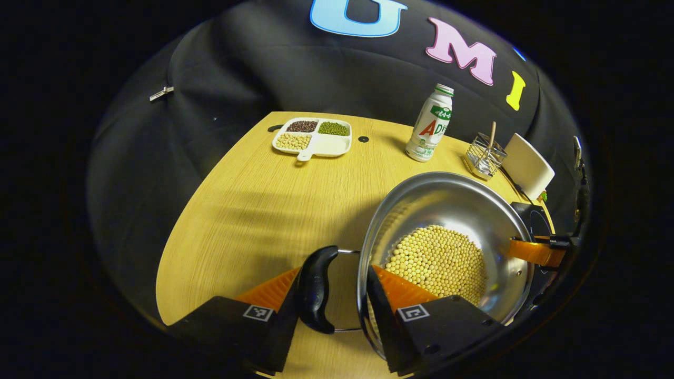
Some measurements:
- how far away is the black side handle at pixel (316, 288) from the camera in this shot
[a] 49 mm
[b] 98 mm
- [b] 98 mm
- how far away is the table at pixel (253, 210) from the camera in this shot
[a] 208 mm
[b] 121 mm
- [a] 208 mm
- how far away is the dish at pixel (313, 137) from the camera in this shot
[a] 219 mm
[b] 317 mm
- [b] 317 mm
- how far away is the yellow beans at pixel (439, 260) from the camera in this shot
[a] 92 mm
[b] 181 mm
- [b] 181 mm
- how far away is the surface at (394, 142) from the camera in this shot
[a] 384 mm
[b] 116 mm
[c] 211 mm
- [a] 384 mm
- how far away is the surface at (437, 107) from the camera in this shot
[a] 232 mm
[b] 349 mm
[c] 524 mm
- [a] 232 mm
